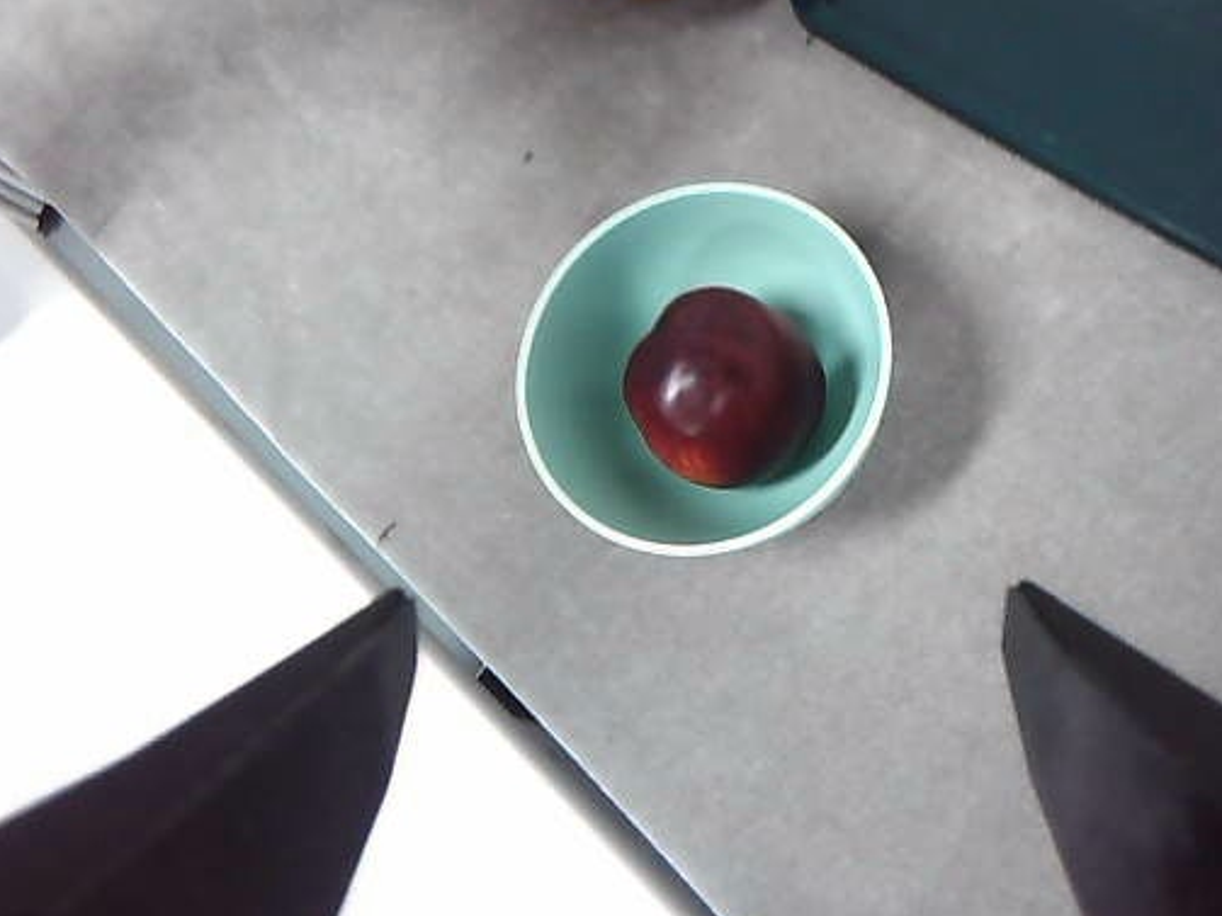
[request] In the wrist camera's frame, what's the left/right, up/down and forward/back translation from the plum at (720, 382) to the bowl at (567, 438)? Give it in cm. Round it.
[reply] left: 5, down: 2 and forward: 3
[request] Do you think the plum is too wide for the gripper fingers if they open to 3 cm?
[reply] Yes.
